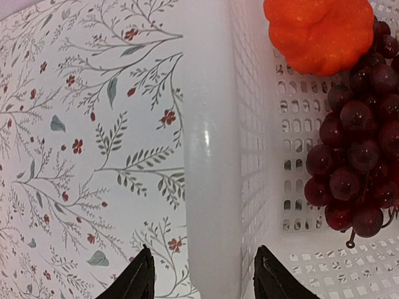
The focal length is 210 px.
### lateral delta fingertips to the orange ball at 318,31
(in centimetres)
6.8 cm right

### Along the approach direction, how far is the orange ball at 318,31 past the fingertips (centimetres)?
5.5 cm

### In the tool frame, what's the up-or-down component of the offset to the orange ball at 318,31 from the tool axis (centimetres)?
10.7 cm up

